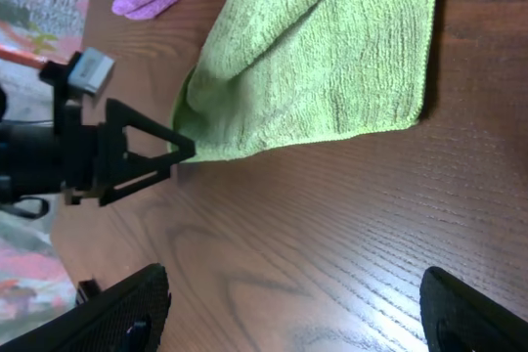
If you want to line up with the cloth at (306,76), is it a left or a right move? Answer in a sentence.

Aligning the TCP with the cloth at (306,76) requires a shift to the right.

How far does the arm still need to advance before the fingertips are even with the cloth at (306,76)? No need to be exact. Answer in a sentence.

The forward offset of the cloth at (306,76) from the gripper's fingertips along the approach axis is 185 mm.

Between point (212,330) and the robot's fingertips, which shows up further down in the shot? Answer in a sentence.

In the shot, point (212,330) appears further down.

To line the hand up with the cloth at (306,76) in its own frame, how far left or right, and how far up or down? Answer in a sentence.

The alignment correction needed for the cloth at (306,76) in gripper coordinates is 11 mm right and 38 mm up.

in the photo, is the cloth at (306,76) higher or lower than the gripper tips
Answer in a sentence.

In the photo, the cloth at (306,76) appears higher than the gripper tips.

